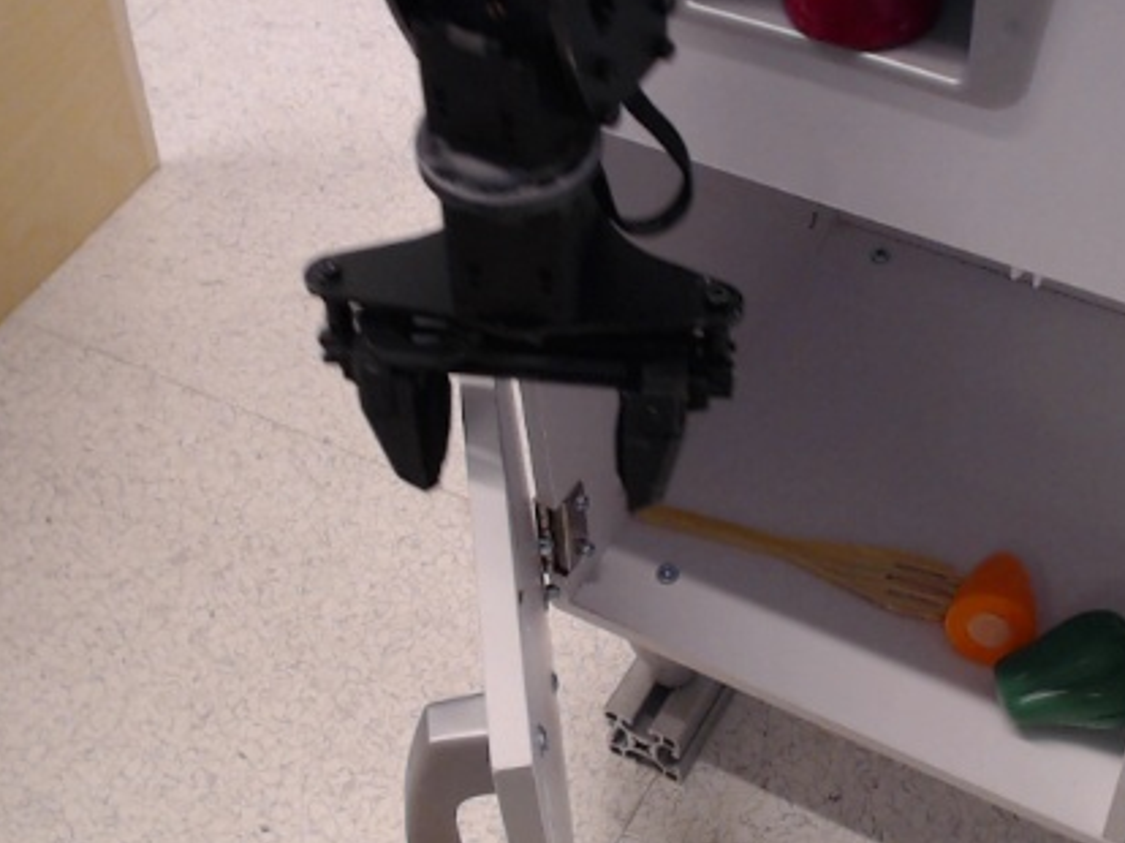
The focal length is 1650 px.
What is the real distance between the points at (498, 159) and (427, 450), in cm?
10.3
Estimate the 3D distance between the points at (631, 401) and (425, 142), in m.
0.08
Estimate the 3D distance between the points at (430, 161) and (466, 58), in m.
0.03
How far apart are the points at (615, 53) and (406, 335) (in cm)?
10.3
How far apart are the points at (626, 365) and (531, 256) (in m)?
0.04
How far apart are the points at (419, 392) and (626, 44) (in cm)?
11.2
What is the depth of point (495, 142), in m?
0.34
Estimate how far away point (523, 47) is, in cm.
31.8
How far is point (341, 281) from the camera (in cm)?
38.6
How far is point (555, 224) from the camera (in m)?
0.35
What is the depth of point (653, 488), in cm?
41.6
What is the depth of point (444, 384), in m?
0.43
